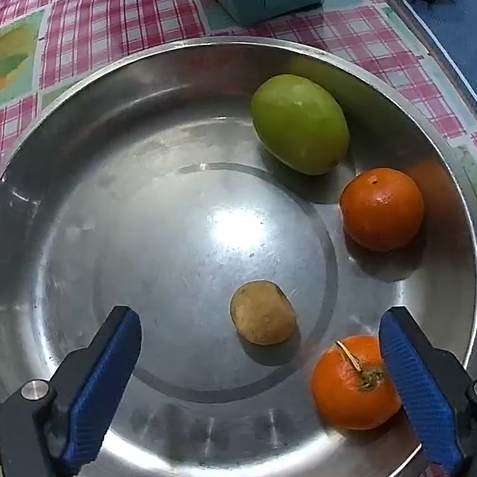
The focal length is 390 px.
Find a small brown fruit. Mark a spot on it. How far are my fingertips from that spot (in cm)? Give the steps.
Where the fingertips would meet: at (260, 317), depth ≈ 12.9 cm
Small brown fruit: at (264, 312), depth ≈ 14.1 cm
Forward = object depth - fingertip depth = 14.1 - 12.9 = 1.2 cm
Right of the fingertips ≈ 0.2 cm
Down from the fingertips ≈ 0.1 cm
Straight-line distance = sqrt(forward^2 + right^2 + down^2) = sqrt(1.2^2 + 0.2^2 + 0.1^2) = 1.2 cm
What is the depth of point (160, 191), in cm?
18.9
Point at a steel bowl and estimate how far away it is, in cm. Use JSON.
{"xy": [18, 219], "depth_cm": 16.8}
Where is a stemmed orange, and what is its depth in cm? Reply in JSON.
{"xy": [354, 379], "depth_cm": 12.0}
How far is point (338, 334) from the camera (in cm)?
15.6
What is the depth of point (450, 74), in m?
0.21
